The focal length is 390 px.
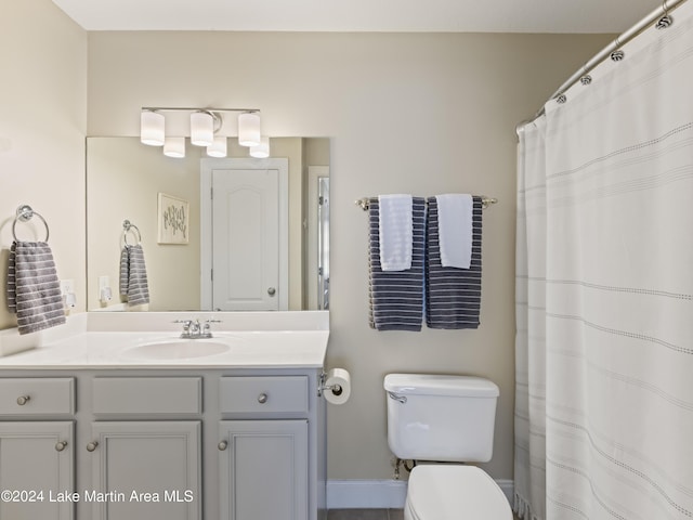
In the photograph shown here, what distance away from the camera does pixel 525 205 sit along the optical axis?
182 cm

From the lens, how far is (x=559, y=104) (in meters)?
1.49

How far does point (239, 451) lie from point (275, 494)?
196 mm

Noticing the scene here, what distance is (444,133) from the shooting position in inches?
77.0

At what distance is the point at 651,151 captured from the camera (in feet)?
3.37

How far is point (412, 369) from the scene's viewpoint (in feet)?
6.45

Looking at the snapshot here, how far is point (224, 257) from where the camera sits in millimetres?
1945

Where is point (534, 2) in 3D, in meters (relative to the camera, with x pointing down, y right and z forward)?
(-1.14, 0.83, 1.73)

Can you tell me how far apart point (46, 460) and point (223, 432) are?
2.06 feet

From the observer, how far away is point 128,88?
195 cm

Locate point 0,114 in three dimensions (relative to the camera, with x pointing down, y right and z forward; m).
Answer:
(-0.55, -1.32, 1.48)

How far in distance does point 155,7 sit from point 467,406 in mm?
2286

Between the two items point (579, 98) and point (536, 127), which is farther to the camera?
point (536, 127)

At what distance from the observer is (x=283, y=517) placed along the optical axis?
1376 mm

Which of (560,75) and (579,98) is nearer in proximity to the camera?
(579,98)

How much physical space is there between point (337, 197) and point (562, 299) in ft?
3.58

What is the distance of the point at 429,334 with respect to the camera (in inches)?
77.4

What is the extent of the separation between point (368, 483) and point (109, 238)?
5.88ft

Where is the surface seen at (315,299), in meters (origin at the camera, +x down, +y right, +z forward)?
(0.20, -0.15, 1.96)

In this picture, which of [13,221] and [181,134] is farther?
[181,134]

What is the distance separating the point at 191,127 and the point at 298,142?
524mm
